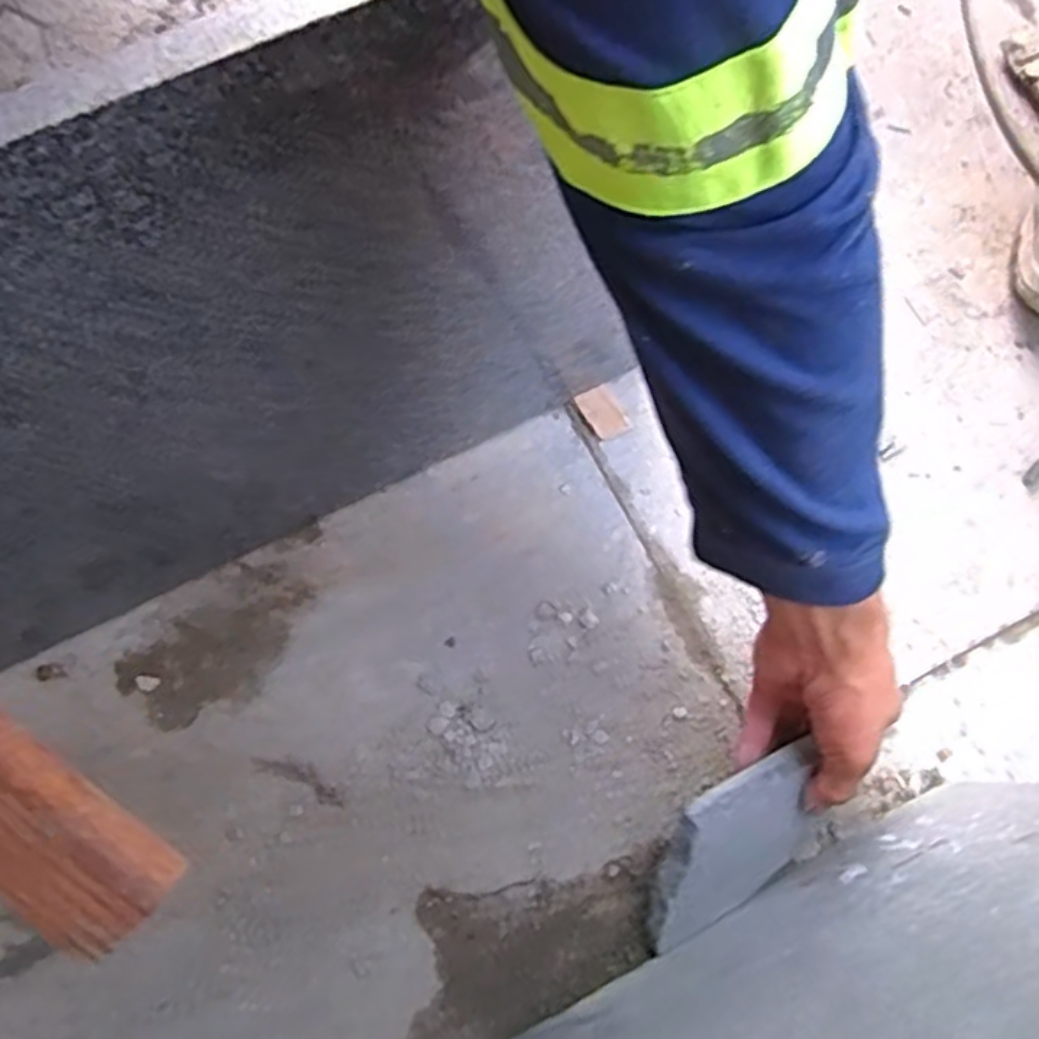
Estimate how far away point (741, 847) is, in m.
0.505
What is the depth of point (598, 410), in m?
0.638
